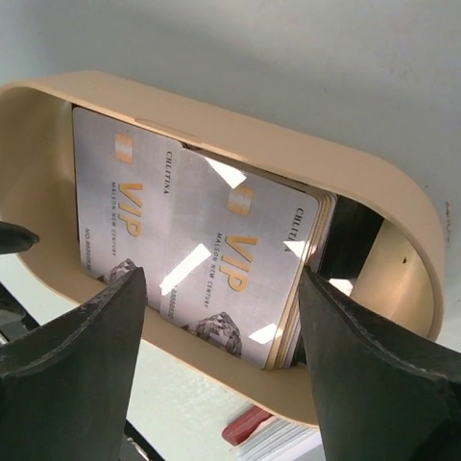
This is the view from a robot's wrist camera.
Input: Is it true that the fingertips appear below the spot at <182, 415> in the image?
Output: no
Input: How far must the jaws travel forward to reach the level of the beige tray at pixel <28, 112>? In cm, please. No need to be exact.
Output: 8 centimeters
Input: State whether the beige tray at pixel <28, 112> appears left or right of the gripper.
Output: left
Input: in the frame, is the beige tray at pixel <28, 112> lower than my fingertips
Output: no
